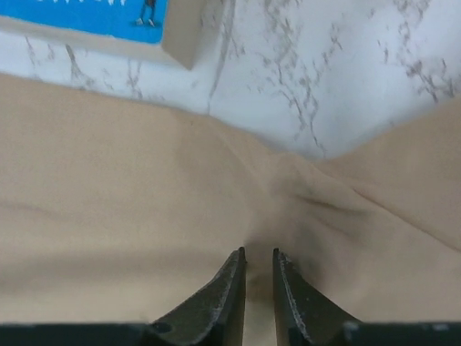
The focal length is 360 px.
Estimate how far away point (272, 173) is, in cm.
15.0
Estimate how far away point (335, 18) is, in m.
0.144
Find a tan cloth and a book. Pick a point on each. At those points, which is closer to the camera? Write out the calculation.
Tan cloth: at (114, 204), depth ≈ 16.1 cm
Book: at (142, 25), depth ≈ 12.3 cm
Comparison: 12.3 < 16.1
Closer: book
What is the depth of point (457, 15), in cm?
13.9
